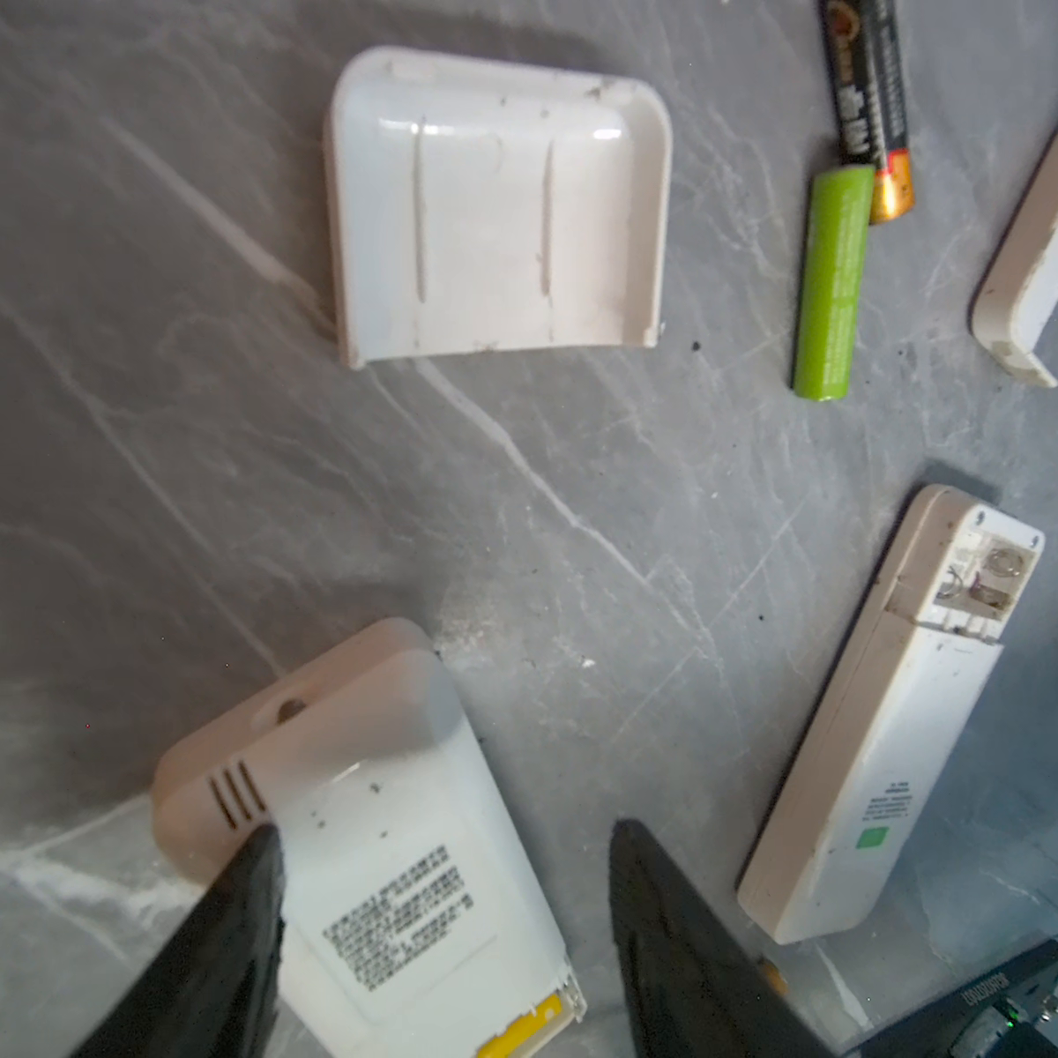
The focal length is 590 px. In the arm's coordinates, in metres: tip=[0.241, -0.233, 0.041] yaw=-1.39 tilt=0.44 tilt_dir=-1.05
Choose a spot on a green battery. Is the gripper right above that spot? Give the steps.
Green battery: at (839, 211)
Going straight down, the gripper lands at: (418, 808)
Gap right in the image ≈ 0.095 m
Gap up in the image ≈ 0.096 m
Image right, in the arm's axes = (cos(yaw), sin(yaw)) = (cos(-1.39), sin(-1.39)) = (0.180, -0.984)
Image up, in the arm's axes = (-sin(yaw), cos(yaw)) = (0.984, 0.180)
Move = gap right × image right + gap up × image up = 0.095 × (0.180, -0.984) + 0.096 × (0.984, 0.180) = (0.112, -0.076) m
Goal = tip + move = (0.241, -0.233) + (0.112, -0.076) = (0.353, -0.309) m
Length of the move = √(0.112² + (-0.076)²) = 0.135 m
Lined up (within 0.02 m)? 0.135 ≥ 0.02, so no
